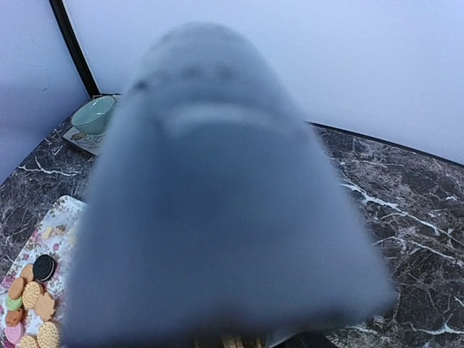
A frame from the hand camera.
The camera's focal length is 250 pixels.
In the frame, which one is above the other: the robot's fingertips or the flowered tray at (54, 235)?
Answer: the flowered tray at (54, 235)
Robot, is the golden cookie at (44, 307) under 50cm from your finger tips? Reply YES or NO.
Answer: YES
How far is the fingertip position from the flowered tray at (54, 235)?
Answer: 0.410m
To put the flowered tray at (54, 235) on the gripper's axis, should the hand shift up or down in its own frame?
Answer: down
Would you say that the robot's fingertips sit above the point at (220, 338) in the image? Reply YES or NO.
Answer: YES
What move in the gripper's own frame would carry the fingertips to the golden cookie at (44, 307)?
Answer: 0.265m left, then 0.201m down, then 0.088m forward
